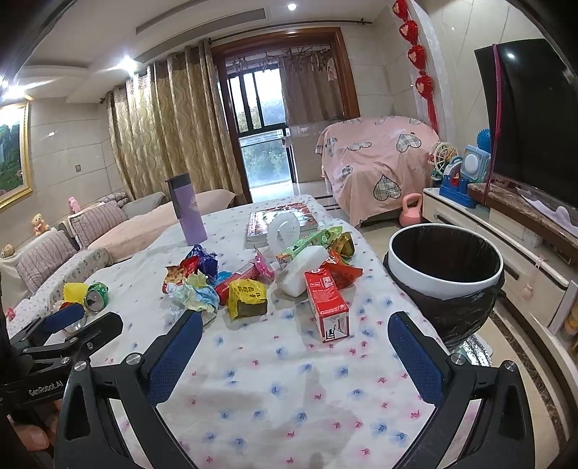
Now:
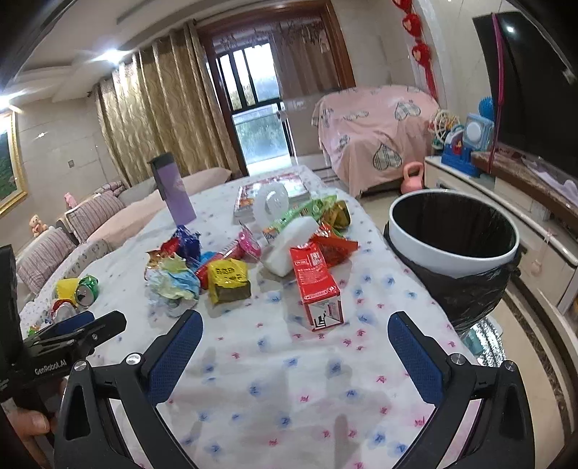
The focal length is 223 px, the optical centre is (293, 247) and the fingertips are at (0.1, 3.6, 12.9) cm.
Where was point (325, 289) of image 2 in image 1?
[336, 306]
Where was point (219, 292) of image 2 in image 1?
[239, 308]
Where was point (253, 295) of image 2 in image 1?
[269, 312]
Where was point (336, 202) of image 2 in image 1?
[342, 234]
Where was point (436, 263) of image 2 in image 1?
[428, 287]
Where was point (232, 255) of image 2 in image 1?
[248, 275]
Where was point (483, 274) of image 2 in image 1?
[468, 296]
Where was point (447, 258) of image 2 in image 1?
[437, 283]
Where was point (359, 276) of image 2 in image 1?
[362, 298]
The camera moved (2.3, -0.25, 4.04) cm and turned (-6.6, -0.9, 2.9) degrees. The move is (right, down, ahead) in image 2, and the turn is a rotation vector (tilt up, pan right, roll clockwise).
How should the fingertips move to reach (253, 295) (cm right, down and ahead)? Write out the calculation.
In image 1: (269, 312)
Lens distortion: small
Corrected for the turn = (269, 312) rotated by (6.6, 0.9, -2.9) degrees = (276, 286)
Shift in x = 276 - 253 = 23 px
Pixels from centre = 276 - 293 = -17 px
Depth = (focal length × move right - pixels from centre × move ahead) / shift = (223 × 2.3 - (-17) × 4.04) / 23 = (512.9 - (-68.68)) / 23 = 581.58 / 23 = 25.3 cm
Right of the camera ≈ -4.7 cm
Down from the camera ≈ 5.6 cm
From the fingertips = (right, down, depth) - fingertips = (-4.7, 5.6, 25.3) - (0.1, 3.6, 12.9) = (-4.8, 2.0, 12.4) cm
Between the fingers? no
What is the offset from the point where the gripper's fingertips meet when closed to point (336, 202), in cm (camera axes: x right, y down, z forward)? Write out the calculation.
In image 1: (342, 234)
Lens distortion: small
Corrected for the turn = (342, 234) rotated by (6.6, 0.9, -2.9) degrees = (345, 205)
Shift in x = 345 - 336 = 9 px, too small to triangulate
Depth by eye ≈ 34.3 cm
Right of the camera ≈ 6.7 cm
Down from the camera ≈ -7.1 cm
From the fingertips = (right, down, depth) - fingertips = (6.7, -7.1, 34.3) - (0.1, 3.6, 12.9) = (6.6, -10.7, 21.4) cm
Between the fingers? no
